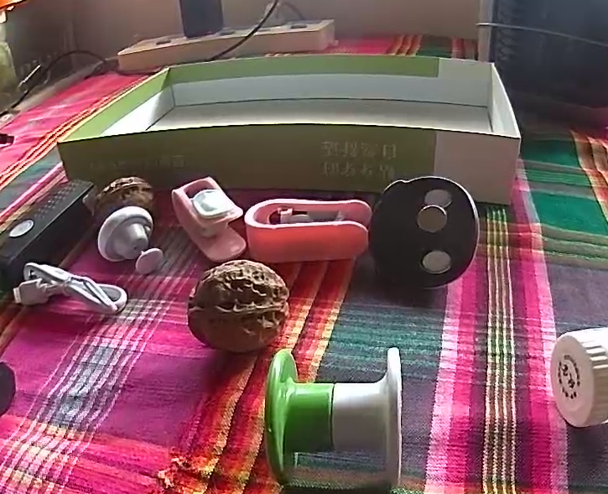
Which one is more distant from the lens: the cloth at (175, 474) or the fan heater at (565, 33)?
The fan heater is deeper.
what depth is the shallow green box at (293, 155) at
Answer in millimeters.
The shallow green box at (293, 155) sits about 242 mm away.
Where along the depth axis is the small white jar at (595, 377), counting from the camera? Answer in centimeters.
The small white jar at (595, 377) sits about 11.3 cm away.
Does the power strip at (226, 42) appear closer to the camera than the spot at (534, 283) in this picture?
no
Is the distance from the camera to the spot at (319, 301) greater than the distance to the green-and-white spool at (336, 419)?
yes
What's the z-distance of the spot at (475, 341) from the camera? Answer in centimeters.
It's 16.0 cm away.
